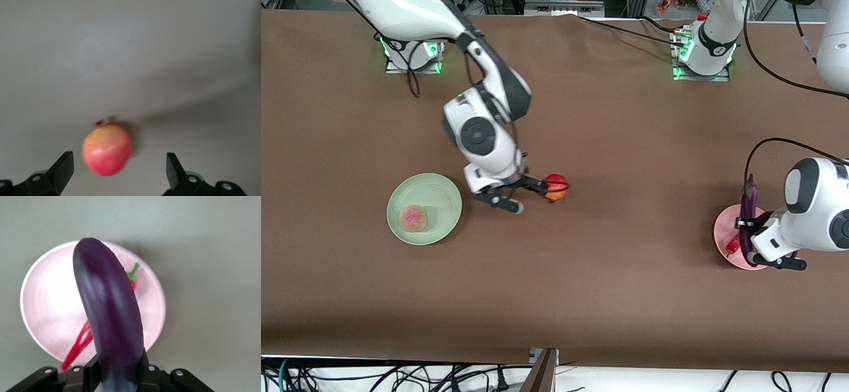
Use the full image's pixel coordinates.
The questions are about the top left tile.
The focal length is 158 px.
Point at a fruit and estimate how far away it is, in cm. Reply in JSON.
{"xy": [106, 149], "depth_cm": 22.0}
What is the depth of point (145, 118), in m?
0.273
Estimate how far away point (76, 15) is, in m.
0.249
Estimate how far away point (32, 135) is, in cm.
31.1
